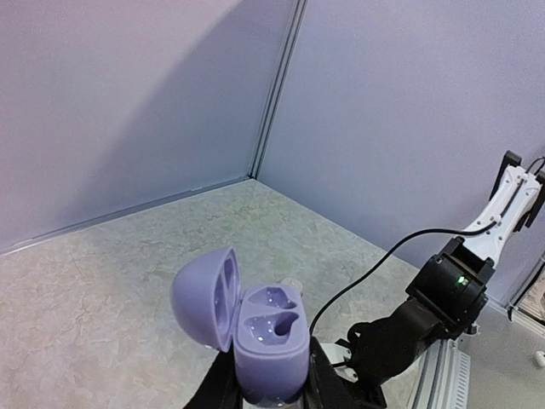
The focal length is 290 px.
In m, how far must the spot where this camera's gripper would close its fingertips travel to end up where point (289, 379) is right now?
0.027

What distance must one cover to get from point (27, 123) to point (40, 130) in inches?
1.25

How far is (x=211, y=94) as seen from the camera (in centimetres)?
74.1

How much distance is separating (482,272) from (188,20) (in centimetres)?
71.4

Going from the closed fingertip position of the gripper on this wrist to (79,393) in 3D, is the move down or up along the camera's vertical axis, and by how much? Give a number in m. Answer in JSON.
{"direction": "down", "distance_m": 0.196}

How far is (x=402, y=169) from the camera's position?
79.4 cm

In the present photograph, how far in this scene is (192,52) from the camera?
0.621 metres

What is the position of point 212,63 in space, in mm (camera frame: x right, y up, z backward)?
(-149, 356, -688)

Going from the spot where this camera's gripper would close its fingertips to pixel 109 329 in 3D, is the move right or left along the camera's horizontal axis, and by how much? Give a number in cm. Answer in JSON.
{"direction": "left", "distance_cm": 24.6}

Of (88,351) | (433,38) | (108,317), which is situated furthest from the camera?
(433,38)

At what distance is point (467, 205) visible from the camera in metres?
0.705

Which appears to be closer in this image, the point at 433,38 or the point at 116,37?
the point at 116,37

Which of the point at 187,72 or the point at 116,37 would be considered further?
the point at 187,72

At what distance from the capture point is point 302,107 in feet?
3.053

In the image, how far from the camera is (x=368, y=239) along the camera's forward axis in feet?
2.964

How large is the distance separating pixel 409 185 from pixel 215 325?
845 millimetres

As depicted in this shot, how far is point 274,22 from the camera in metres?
0.792

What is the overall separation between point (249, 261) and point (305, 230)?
0.772 feet

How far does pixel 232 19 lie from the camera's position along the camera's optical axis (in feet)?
2.169

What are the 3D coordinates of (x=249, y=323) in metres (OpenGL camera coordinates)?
(-0.006, -0.033, -0.074)

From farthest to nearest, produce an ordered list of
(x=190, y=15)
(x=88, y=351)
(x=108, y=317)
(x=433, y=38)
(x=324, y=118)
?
(x=324, y=118) → (x=433, y=38) → (x=190, y=15) → (x=108, y=317) → (x=88, y=351)

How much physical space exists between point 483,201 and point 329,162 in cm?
50.1

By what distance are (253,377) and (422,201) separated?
84.8 centimetres

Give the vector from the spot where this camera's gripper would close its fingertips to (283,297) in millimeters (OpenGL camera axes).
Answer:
(4, 23, 9)

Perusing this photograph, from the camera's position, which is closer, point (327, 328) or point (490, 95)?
point (327, 328)

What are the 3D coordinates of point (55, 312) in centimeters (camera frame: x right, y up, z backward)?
(-34.0, -17.7, -35.0)

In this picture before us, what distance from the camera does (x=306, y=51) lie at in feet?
2.852
